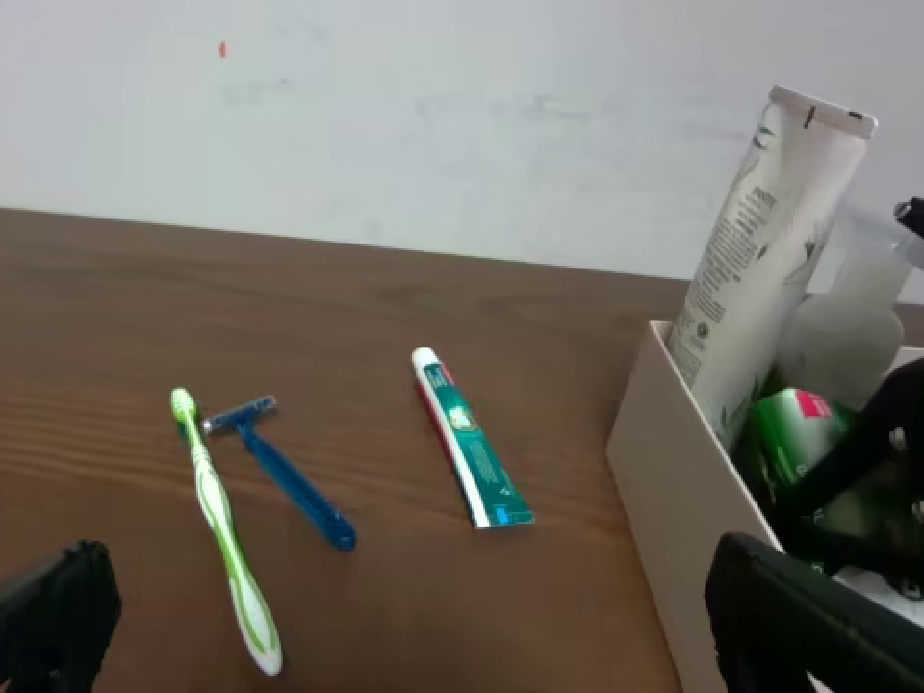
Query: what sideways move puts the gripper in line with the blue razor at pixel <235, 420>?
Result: 96 millimetres to the left, roughly.
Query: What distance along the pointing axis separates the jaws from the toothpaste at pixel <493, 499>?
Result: That'd be 187 millimetres.
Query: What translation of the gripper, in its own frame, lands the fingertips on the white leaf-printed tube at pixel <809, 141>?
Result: The white leaf-printed tube at pixel <809, 141> is 163 millimetres to the right, 38 millimetres up and 186 millimetres forward.
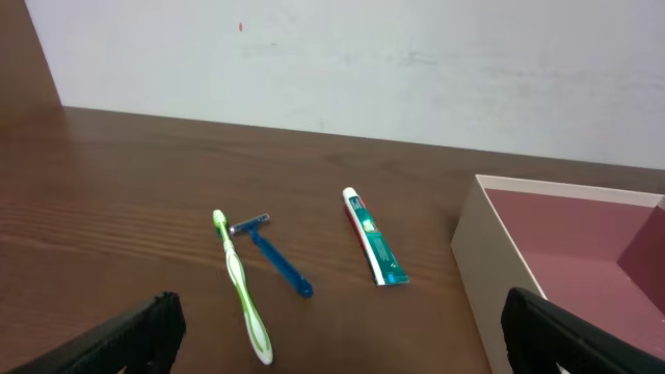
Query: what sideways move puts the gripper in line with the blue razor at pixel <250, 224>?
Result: 93 millimetres to the left, roughly.
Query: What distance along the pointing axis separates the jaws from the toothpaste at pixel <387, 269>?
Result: That'd be 186 millimetres.
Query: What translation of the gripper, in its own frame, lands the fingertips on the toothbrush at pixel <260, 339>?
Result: The toothbrush at pixel <260, 339> is 55 millimetres to the left, 140 millimetres down and 105 millimetres forward.
